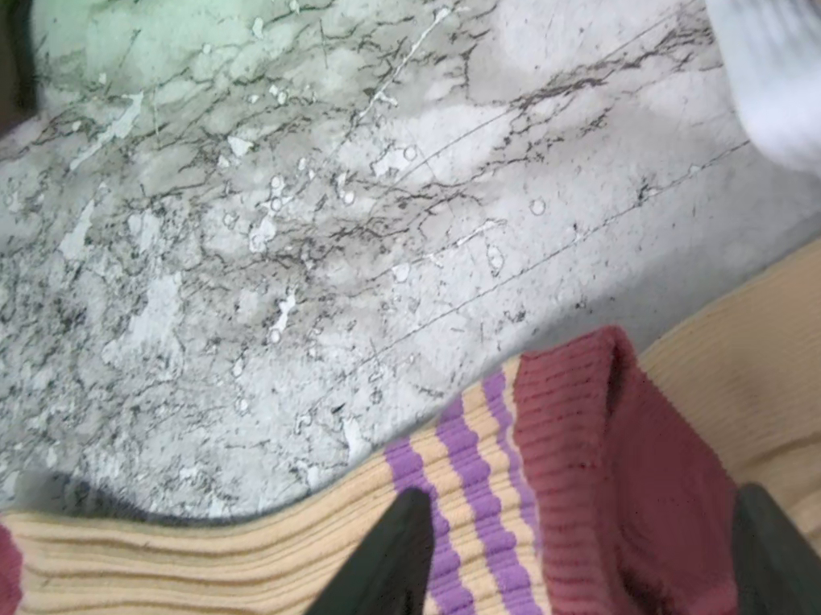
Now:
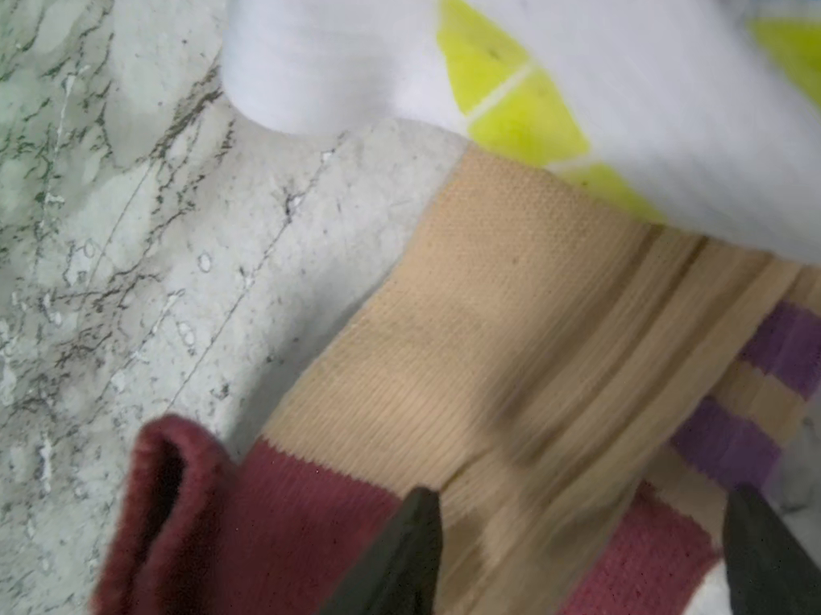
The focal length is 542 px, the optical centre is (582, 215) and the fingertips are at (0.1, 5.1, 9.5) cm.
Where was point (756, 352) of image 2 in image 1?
out of view
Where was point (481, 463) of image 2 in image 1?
[808, 449]
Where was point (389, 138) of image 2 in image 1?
[761, 178]
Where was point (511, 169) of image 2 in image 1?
out of view
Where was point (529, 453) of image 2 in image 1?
out of view
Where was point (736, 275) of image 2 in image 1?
out of view
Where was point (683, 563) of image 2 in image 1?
out of view
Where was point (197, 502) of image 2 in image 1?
[635, 400]
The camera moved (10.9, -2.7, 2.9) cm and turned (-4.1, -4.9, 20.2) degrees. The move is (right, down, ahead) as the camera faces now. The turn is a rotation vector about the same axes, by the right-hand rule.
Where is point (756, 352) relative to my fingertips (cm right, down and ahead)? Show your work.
In image 1: out of view, so can't triangulate
Depth ≈ 9.6 cm
Right of the camera = (x − centre x) × depth ÷ focal length = (756 − 582) × 9.6 ÷ 542 = 3.1 cm
Down from the camera = (y − centre y) × depth ÷ focal length = (352 − 215) × 9.6 ÷ 542 = 2.4 cm
Offset = (right, down, depth) − fingertips = (3.1, 2.4, 9.6) − (0.1, 5.1, 9.5) = (3.0, -2.7, 0.1) cm
Between the fingers? no
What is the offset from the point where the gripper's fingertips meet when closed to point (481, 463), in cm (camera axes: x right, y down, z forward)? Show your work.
In image 1: (808, 449)
Lens distortion: small
With the camera's turn undone = (808, 449) rotated by (4.1, 4.9, -20.2) degrees = (921, 313)
Parallax in x = 921 − 481 = 440 px
Pixels from centre = 921 − 582 = 339 px
Depth = (focal length × move right − pixels from centre × move ahead) ÷ parallax = (542 × 10.9 − 339 × 2.9) ÷ 440 = (5907.8 − 983.1) ÷ 440 = 4924.7 ÷ 440 = 11.2 cm
Right of the camera ≈ -2.1 cm
Down from the camera ≈ 4.8 cm
Offset = (right, down, depth) − fingertips = (-2.1, 4.8, 11.2) − (0.1, 5.1, 9.5) = (-2.2, -0.3, 1.7) cm
Between the fingers? no
